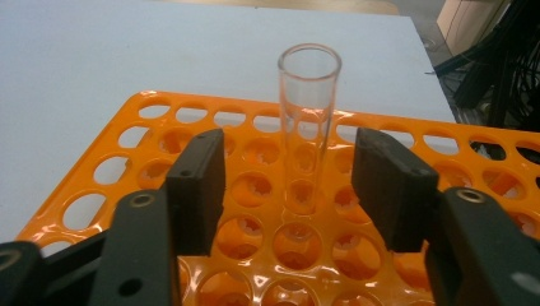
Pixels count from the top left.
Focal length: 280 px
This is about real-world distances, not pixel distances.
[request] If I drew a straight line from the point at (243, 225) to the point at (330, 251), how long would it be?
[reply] Somewhere around 36mm.
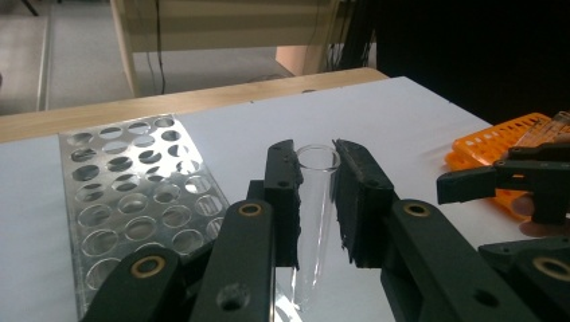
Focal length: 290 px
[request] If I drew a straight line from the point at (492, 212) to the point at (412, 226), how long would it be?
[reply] Somewhere around 375mm.
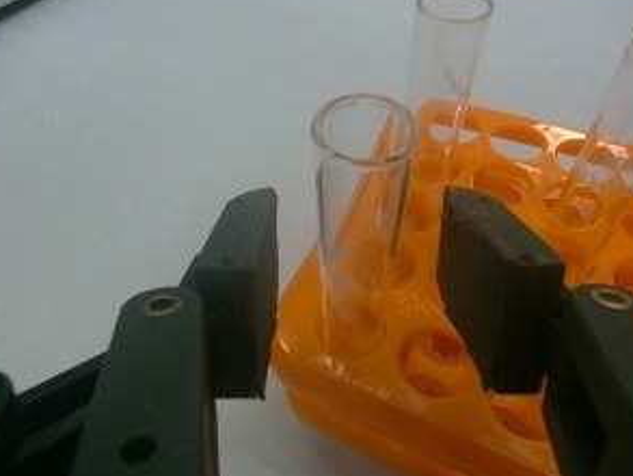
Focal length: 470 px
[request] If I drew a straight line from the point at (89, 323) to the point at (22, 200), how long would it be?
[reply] Somewhere around 86mm.
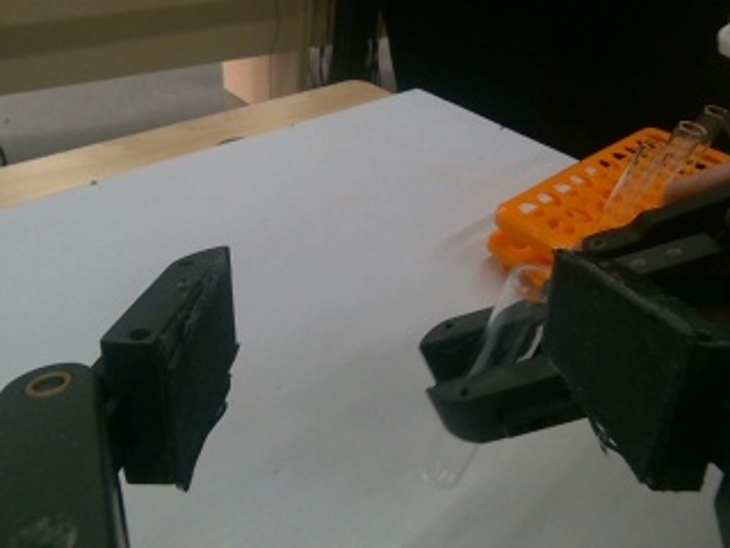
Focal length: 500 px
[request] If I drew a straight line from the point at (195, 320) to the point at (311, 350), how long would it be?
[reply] Somewhere around 205mm.
